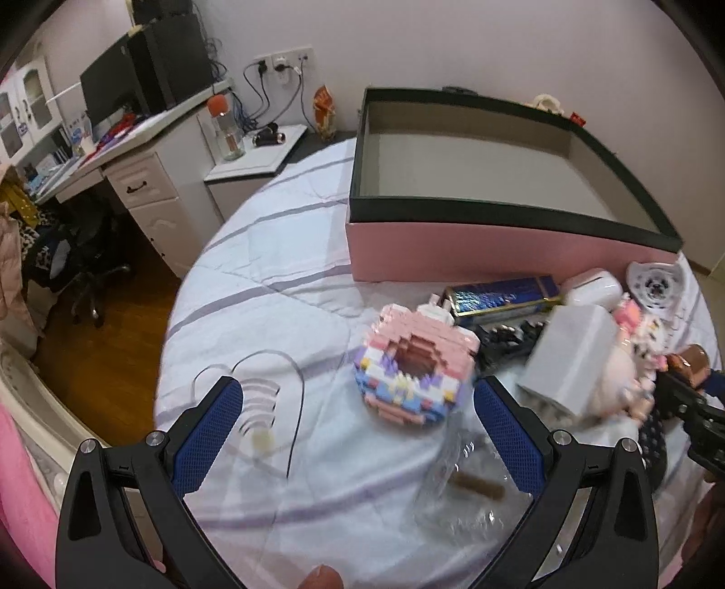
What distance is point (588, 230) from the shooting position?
0.384 ft

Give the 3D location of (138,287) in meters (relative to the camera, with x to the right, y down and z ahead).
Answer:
(-1.170, -0.058, 1.168)

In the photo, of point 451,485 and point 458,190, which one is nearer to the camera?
point 451,485

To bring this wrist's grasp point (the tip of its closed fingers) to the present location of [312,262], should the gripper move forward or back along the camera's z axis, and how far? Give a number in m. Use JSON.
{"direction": "forward", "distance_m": 0.048}

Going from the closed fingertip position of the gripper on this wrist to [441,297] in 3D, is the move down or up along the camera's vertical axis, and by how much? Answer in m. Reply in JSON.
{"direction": "up", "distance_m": 0.035}

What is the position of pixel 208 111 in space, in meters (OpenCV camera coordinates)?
(-0.534, -0.677, 0.739)

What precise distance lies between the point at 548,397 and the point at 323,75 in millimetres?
1154

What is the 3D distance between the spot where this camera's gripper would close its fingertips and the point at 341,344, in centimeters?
2.0

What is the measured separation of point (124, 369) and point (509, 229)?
1430mm

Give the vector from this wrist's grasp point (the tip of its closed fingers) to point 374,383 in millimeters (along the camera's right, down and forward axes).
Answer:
(8, 1, -16)

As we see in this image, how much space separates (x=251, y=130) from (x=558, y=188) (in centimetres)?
119.1

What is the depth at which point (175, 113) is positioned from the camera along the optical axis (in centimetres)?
59.7

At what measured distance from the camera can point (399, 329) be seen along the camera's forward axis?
125 mm

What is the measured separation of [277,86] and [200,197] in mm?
539

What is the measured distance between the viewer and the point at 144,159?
583 millimetres

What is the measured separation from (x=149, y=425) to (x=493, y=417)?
1.197 metres

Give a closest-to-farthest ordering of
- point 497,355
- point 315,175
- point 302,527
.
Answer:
point 302,527 < point 497,355 < point 315,175

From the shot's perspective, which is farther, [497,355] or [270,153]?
[270,153]

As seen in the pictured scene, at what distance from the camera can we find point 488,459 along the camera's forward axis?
0.343 ft

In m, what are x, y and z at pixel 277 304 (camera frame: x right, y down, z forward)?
(-0.046, 0.004, 0.161)

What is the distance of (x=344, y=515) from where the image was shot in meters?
0.096

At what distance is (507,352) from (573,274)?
0.082m

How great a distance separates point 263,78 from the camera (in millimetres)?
810

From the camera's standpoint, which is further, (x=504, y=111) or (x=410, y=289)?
(x=504, y=111)

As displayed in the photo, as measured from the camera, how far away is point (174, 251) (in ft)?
3.131

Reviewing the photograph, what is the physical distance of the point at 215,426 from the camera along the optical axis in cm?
8.3

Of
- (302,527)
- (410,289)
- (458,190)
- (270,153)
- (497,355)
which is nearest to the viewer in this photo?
(302,527)
